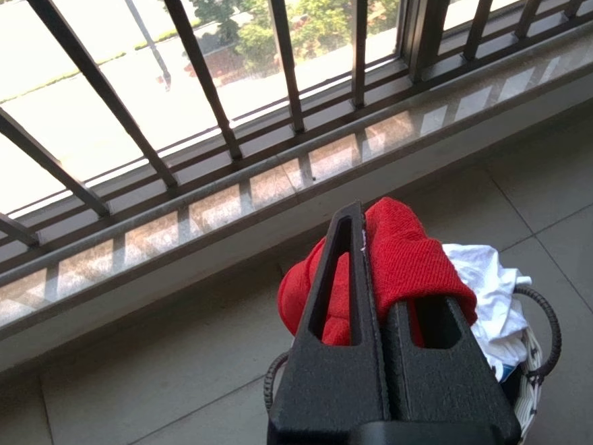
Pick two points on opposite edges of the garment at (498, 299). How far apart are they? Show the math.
Real size ≈ 18.8 cm
Endpoints: (480, 245), (521, 362)
Size in pixels = √((521 − 480)² + (362 − 245)²) = 124 px
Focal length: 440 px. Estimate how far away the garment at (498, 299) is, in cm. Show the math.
Distance = focal length × real size ÷ size in pixels = 440 × 18.8 ÷ 124 = 66.7 cm
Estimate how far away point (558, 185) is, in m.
1.166
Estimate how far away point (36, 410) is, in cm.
101.9
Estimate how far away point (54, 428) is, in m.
1.004
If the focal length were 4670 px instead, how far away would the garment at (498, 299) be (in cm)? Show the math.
Distance = focal length × real size ÷ size in pixels = 4670 × 18.8 ÷ 124 = 708.0 cm
